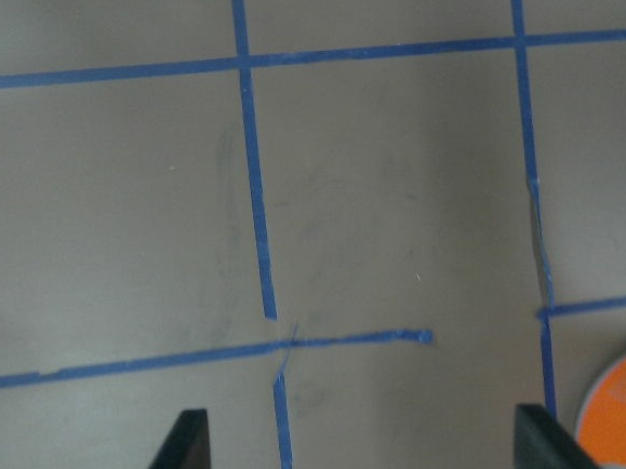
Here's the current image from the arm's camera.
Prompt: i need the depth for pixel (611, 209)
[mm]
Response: 441 millimetres

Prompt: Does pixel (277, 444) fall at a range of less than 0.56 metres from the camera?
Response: yes

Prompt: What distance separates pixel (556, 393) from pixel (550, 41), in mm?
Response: 310 millimetres

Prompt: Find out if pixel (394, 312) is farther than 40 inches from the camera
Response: no

